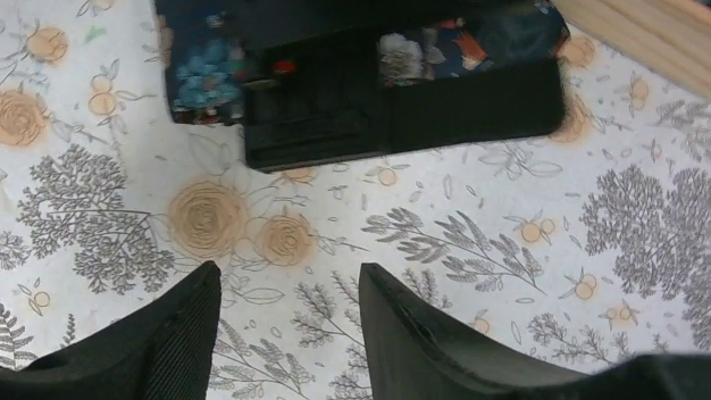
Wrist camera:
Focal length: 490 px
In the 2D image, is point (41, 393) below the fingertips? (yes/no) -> yes
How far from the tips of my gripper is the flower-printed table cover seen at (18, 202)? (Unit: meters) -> 0.164 meters
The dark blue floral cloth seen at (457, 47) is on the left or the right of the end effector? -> right
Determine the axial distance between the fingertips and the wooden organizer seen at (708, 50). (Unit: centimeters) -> 14.2 centimeters
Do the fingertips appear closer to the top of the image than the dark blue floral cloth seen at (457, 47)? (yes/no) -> no
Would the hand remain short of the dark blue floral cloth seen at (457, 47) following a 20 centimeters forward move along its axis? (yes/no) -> no
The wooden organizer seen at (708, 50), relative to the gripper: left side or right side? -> right
